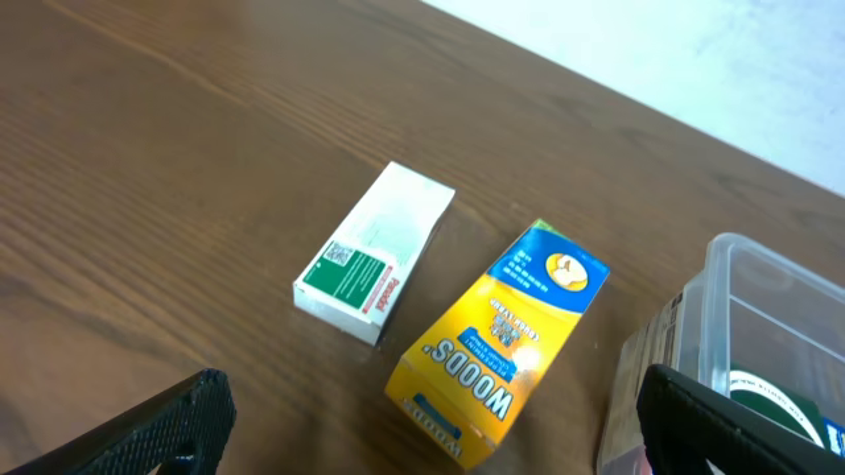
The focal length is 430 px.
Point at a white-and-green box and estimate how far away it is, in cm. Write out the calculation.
Pixel: (350, 283)
Endpoints: (337, 228), (412, 268)
Size in pixels = sqrt((412 - 337)^2 + (268 - 228)^2) = 85 px
Real size: about 5.0 cm
Distance from the camera = focal length * real size / size in pixels = 430 * 5.0 / 85 = 25.3 cm
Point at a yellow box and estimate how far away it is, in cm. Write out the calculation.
Pixel: (470, 370)
Endpoints: (461, 296), (542, 374)
Size in pixels = sqrt((542 - 461)^2 + (374 - 296)^2) = 112 px
Real size: about 5.4 cm
Distance from the camera = focal length * real size / size in pixels = 430 * 5.4 / 112 = 20.7 cm
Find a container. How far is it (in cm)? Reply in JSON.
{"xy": [746, 331], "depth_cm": 24.1}
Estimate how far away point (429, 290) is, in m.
0.27
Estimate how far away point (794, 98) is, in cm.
48.0
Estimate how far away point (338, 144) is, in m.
0.34
